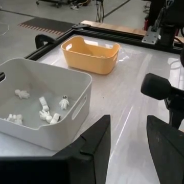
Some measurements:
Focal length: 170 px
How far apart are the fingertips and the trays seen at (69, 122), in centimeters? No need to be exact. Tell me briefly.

Around 18 cm, I'd say.

